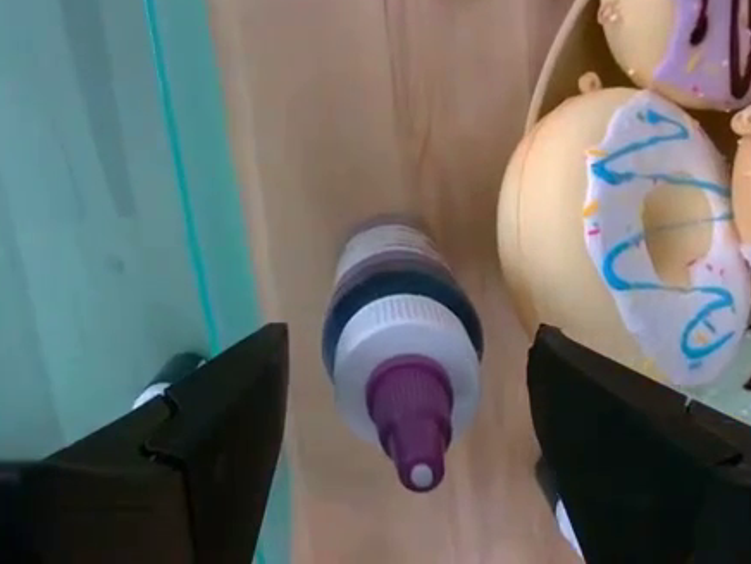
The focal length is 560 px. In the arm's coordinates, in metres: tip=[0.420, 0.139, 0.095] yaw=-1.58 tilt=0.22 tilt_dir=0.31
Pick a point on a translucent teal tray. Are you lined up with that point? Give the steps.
Translucent teal tray: pixel (31, 250)
Where the gripper would land: (419, 355)
Offset right in the picture ≈ -0.132 m
Offset up in the picture ≈ 0.010 m
Picture right, in the arm's axes = (cos(yaw), sin(yaw)) = (cos(-1.58), sin(-1.58)) = (-0.009, -1.000)
Picture up, in the arm's axes = (-sin(yaw), cos(yaw)) = (1.000, -0.009)
Move = offset right · picture right + offset up · picture up = -0.132 · (-0.009, -1.000) + 0.010 · (1.000, -0.009) = (0.011, 0.132) m
New position = tip + move = (0.420, 0.139) + (0.011, 0.132) = (0.431, 0.271) m
Length of the move = √(0.011² + 0.132²) = 0.132 m
Lined up (within 0.02 m)? 0.132 ≥ 0.02, so no
